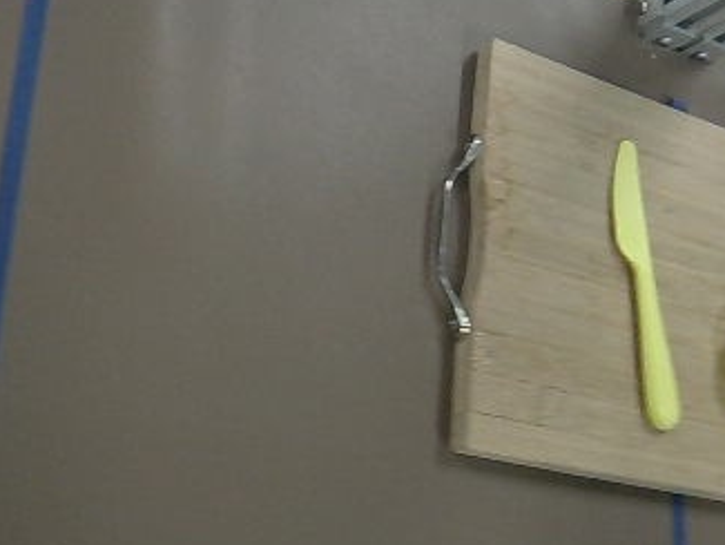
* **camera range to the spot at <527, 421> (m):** 0.556
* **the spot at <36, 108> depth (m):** 0.484
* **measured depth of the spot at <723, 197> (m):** 0.664
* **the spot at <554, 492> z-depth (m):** 0.574
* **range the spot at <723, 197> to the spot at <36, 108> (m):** 0.423
